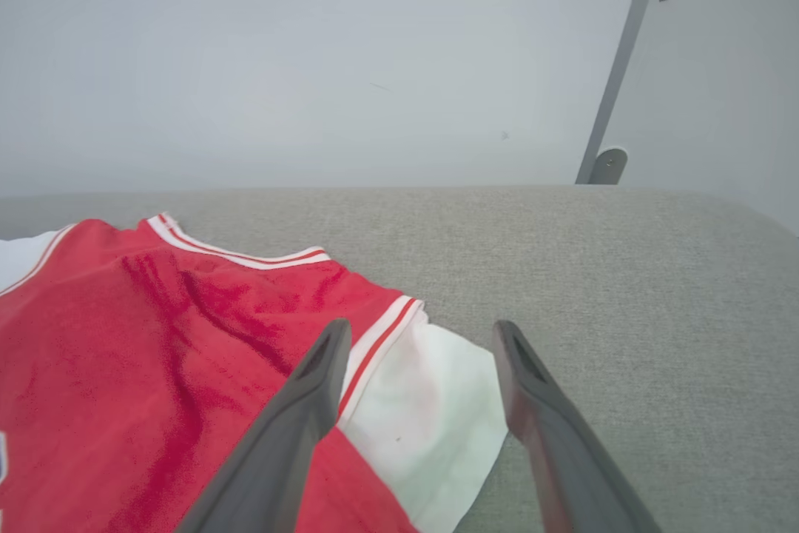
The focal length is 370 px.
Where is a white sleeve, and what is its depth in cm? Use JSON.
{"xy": [425, 424], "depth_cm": 18.9}
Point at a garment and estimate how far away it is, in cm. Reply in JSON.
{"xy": [129, 334], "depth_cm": 19.4}
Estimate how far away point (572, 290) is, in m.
0.245
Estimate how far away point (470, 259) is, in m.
0.265
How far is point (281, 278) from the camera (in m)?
0.247
